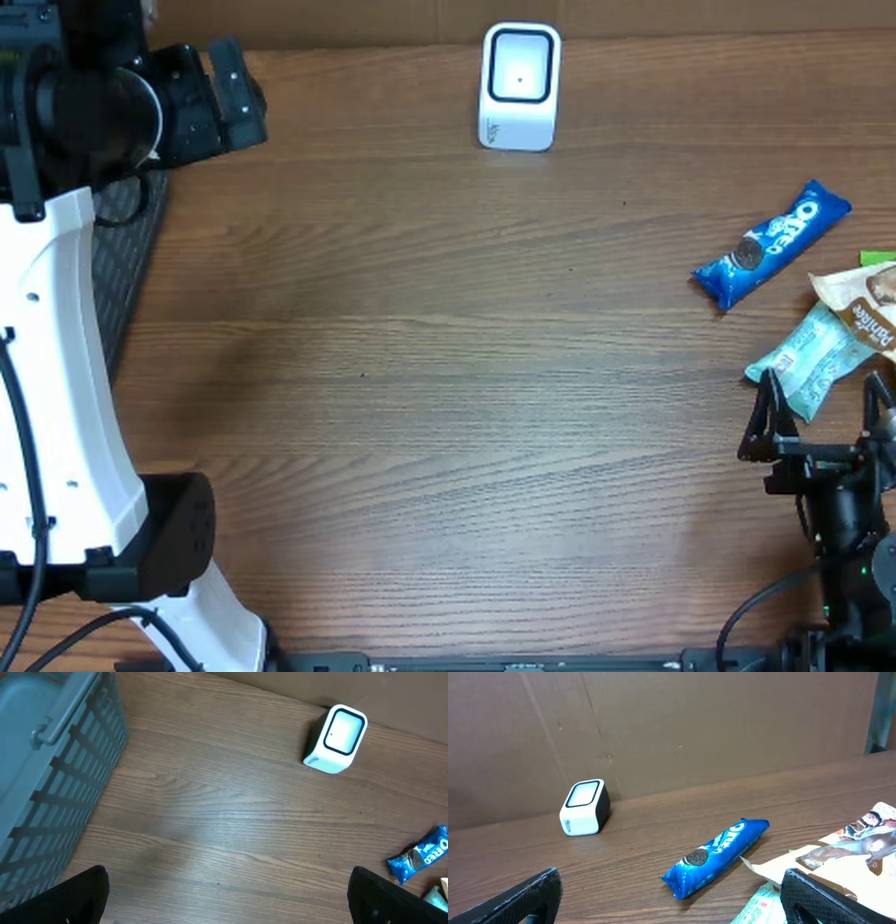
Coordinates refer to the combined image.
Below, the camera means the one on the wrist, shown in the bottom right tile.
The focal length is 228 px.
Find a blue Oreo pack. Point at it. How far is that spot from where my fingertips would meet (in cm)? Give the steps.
Where the fingertips would meet: at (669, 880), depth ≈ 9.5 cm
Blue Oreo pack: at (718, 855), depth ≈ 31.9 cm
Ahead = object depth − fingertip depth = 31.9 − 9.5 = 22.4 cm
Right of the fingertips ≈ 6.8 cm
Down from the fingertips ≈ 4.8 cm
Distance = √(ahead² + right² + down²) = √(22.4² + 6.8² + 4.8²) = 23.9 cm
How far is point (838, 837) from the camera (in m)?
0.300
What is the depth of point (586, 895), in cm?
35.0
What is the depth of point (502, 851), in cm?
53.2
